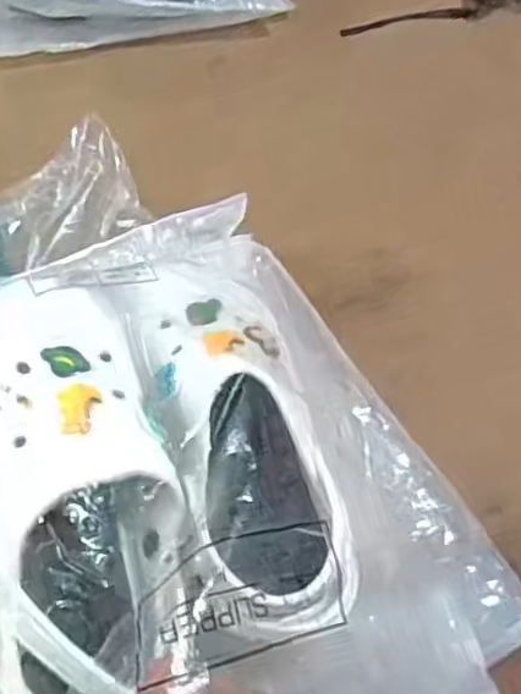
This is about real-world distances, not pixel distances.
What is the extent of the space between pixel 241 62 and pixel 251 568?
0.513 meters

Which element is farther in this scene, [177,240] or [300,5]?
[300,5]

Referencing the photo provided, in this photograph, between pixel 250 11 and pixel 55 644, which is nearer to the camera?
pixel 55 644

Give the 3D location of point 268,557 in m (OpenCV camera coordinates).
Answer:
(0.003, 0.100, 0.338)

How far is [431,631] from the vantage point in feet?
1.348

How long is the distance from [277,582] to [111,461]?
3.94 inches

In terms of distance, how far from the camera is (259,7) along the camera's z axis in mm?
707

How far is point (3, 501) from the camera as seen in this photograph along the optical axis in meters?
0.340

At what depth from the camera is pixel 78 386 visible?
374mm

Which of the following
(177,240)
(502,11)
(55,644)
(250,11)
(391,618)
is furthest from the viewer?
(502,11)

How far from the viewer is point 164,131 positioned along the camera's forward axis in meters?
0.645

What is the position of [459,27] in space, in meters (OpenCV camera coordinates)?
(0.194, -0.317, 0.782)

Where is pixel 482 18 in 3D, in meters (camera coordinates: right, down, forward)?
(0.217, -0.325, 0.785)

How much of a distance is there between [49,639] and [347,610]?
0.513 ft

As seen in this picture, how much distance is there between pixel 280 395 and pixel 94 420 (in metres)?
0.100

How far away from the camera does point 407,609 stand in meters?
0.412

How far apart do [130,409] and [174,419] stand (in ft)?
0.080

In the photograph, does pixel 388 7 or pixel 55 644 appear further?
pixel 388 7

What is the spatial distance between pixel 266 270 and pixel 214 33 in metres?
0.280

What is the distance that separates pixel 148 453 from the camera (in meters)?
0.366

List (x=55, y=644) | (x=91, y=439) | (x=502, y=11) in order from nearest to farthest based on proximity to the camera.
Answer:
(x=55, y=644) < (x=91, y=439) < (x=502, y=11)

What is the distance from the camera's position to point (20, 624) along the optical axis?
1.055 feet

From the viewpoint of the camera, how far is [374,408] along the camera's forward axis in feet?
1.644
